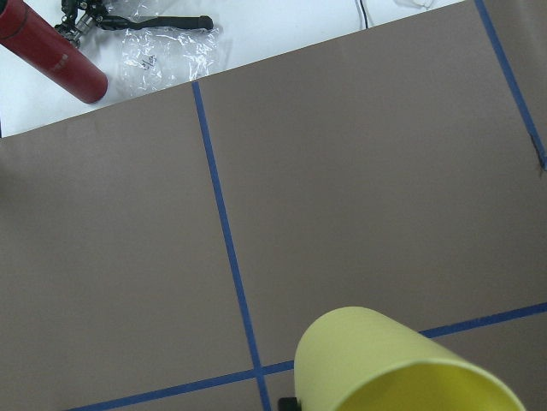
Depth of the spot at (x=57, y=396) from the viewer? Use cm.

About 51.3 cm.

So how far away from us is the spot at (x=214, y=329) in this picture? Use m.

About 0.498 m.

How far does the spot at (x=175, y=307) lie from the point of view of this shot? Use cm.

About 51.0 cm.

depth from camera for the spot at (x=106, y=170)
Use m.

About 0.558 m.

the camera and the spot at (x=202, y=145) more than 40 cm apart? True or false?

True.

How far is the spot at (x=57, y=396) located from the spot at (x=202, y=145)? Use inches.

About 14.8 in.

